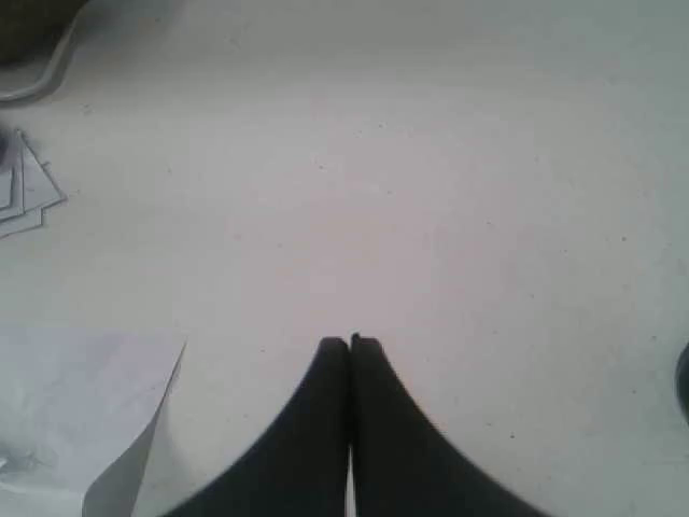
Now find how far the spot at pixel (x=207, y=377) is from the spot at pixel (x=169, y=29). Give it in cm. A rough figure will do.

43

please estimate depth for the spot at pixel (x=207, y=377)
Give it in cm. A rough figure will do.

26

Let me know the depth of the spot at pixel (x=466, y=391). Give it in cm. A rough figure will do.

26

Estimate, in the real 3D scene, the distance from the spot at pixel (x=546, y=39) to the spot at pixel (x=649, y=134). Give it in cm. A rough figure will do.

18

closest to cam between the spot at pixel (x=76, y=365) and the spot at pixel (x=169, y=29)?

spot at pixel (x=76, y=365)

